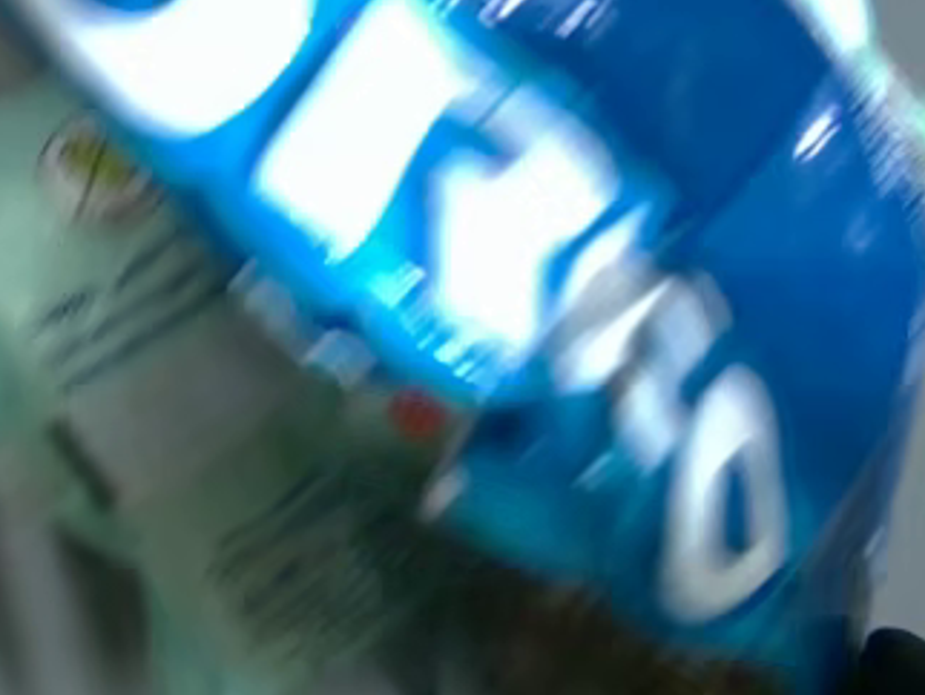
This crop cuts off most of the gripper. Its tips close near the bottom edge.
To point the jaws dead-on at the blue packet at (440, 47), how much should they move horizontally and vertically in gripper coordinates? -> right 0.4 in, then up 2.4 in
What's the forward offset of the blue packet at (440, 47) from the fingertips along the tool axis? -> approximately 0.5 in
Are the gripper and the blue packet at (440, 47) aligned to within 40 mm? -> nope
